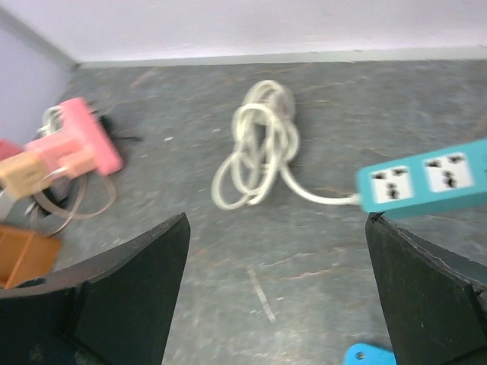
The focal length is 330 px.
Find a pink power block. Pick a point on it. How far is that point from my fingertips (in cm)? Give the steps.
Where the fingertips would meet: at (277, 220), depth ≈ 15.0 cm
Pink power block: at (77, 150), depth ≈ 57.0 cm
Ahead = object depth - fingertip depth = 57.0 - 15.0 = 42.0 cm
Right of the fingertips ≈ -35.3 cm
Down from the fingertips ≈ -7.5 cm
Straight-line distance = √(ahead² + right² + down²) = √(42.0² + (-35.3)² + (-7.5)²) = 55.4 cm
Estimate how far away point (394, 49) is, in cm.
40.8
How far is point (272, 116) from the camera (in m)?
0.386
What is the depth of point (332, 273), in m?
0.332
